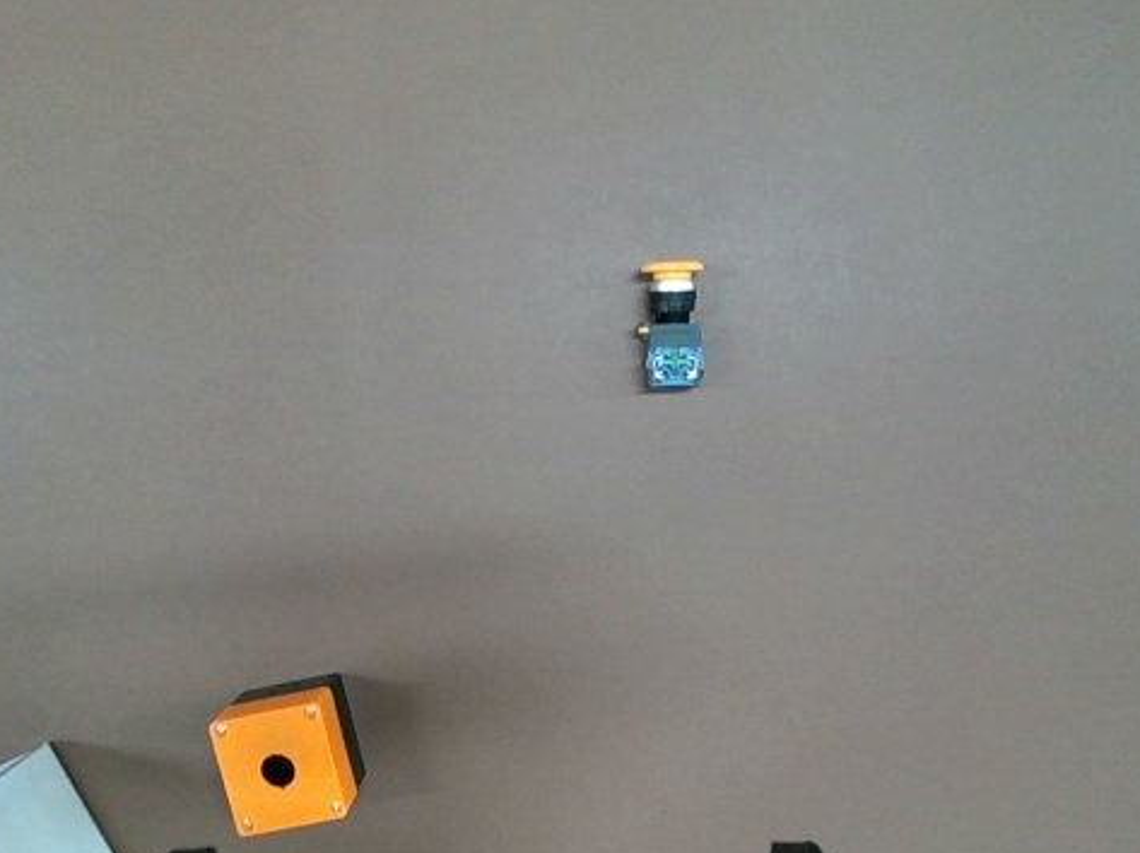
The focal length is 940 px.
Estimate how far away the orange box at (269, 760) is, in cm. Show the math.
Real span: about 8.5 cm
Opposite edges: (220, 771), (357, 741)
Apparent span = sqrt((357 - 220)^2 + (771 - 741)^2) = 140 px
Depth = focal length * real span / apparent span = 940 * 8.5 / 140 = 57.1 cm
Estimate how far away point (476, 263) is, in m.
0.593
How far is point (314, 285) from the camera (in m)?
0.595
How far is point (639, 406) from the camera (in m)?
0.606
